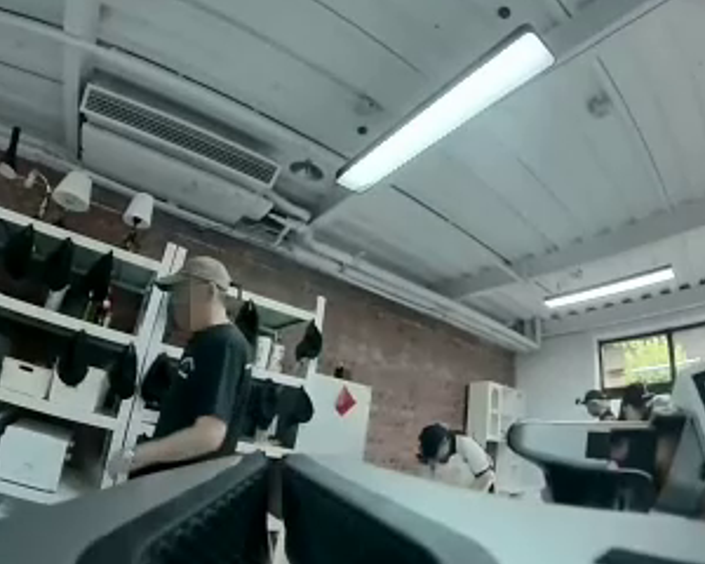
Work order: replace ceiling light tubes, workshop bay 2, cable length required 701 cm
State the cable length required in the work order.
701 cm
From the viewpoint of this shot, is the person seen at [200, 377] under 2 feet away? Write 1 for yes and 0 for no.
0
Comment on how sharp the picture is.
The picture is rather soft and blurry, with little fine detail.
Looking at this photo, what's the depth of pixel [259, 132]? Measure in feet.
7.5 feet.
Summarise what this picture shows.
A tilted, low view of an indoor workspace shows a person in a cap and dark T-shirt by white shelves, other people further back, a brick wall and bright ceiling lights, with dark gripper parts in the foreground.
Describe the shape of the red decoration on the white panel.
It is diamond-shaped, like a square standing on one corner.
